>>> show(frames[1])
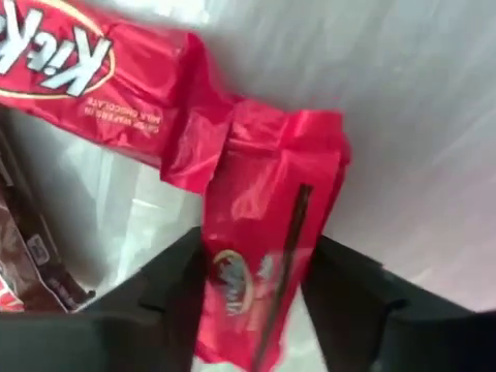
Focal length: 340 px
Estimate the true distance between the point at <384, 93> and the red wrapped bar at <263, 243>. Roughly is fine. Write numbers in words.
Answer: Five centimetres.
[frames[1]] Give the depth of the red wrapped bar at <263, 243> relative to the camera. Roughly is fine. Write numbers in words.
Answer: Eight centimetres.
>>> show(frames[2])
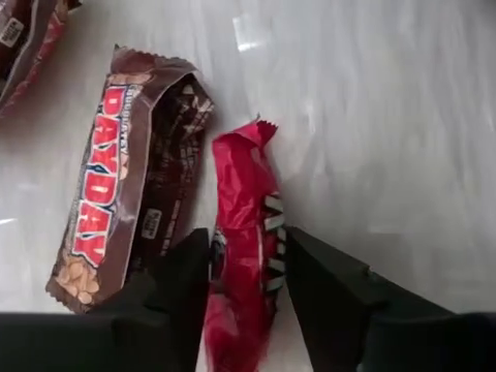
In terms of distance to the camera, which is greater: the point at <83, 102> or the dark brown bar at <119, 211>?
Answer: The point at <83, 102>.
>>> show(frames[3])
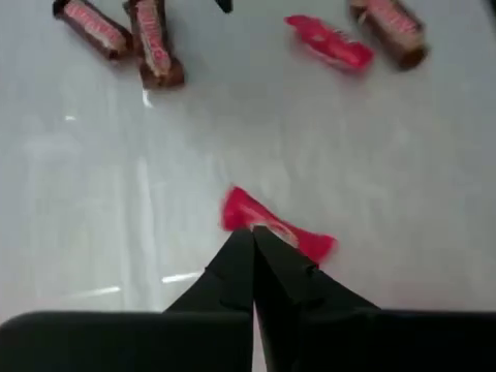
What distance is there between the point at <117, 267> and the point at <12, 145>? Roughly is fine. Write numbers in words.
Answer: Fifteen centimetres.
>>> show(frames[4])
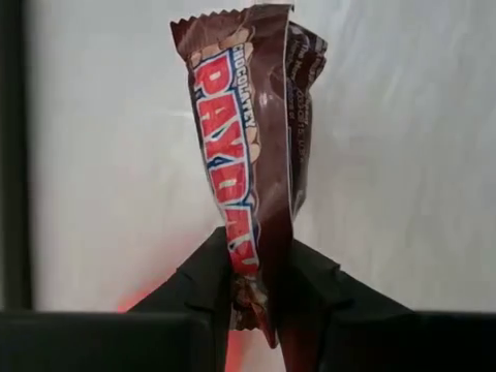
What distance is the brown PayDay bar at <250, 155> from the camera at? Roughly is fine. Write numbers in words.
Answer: Seven centimetres.
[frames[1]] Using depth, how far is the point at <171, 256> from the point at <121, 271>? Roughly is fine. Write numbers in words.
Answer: Five centimetres.
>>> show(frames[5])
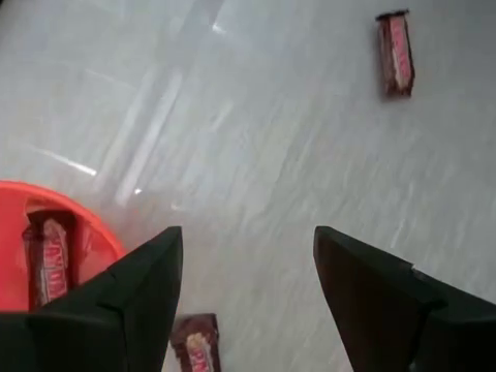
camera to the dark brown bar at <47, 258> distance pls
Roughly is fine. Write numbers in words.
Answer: Twenty-five centimetres.
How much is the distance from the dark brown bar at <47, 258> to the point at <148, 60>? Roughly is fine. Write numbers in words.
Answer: Nineteen centimetres.
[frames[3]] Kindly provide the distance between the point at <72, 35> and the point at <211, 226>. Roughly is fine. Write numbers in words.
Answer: Twenty-three centimetres.
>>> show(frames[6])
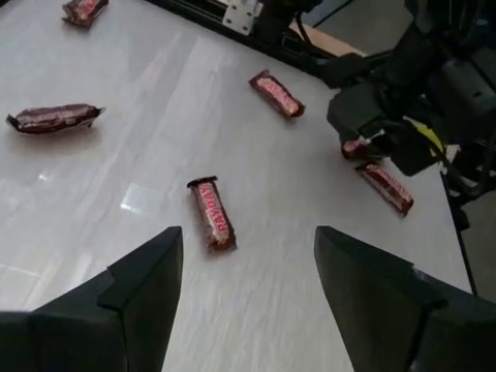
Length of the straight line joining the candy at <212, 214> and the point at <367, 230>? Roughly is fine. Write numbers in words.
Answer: Twenty-three centimetres.
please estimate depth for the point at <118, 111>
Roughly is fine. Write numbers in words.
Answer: Forty centimetres.
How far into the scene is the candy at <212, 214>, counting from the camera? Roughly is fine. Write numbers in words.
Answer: Thirty-six centimetres.
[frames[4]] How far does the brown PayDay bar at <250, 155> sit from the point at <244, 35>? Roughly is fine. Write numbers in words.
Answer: Three centimetres.
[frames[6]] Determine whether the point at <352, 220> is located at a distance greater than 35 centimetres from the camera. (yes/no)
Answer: Yes.
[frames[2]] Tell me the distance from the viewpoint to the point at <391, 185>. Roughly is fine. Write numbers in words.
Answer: Eleven centimetres.
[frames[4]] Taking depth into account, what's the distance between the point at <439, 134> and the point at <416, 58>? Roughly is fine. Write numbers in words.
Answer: Five centimetres.
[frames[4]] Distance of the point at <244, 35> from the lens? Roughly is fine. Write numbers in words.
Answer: Seven centimetres.
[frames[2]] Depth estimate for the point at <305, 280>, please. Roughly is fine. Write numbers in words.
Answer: Nine centimetres.
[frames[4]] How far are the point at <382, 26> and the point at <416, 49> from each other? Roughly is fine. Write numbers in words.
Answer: Two centimetres.
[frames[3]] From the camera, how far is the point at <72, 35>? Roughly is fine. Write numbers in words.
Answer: Thirty-one centimetres.
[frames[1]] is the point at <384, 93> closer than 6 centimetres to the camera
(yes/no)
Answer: No.
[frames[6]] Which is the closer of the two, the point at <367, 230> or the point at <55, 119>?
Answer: The point at <55, 119>.
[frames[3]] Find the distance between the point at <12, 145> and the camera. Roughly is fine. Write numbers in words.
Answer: Twenty-eight centimetres.
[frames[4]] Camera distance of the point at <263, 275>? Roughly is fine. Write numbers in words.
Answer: Eight centimetres.
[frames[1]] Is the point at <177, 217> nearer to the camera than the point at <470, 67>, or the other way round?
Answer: The point at <470, 67>.
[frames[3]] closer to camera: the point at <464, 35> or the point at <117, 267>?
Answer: The point at <117, 267>.
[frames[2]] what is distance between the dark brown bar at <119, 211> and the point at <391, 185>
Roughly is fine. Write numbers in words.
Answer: Eight centimetres.
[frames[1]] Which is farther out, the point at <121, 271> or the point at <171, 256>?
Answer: The point at <121, 271>.
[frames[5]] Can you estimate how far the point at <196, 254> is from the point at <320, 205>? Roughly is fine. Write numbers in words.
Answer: Thirteen centimetres.
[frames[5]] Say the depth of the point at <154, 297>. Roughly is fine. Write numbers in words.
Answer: Seven centimetres.
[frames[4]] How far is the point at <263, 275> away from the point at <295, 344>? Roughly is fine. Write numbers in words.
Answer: Two centimetres.
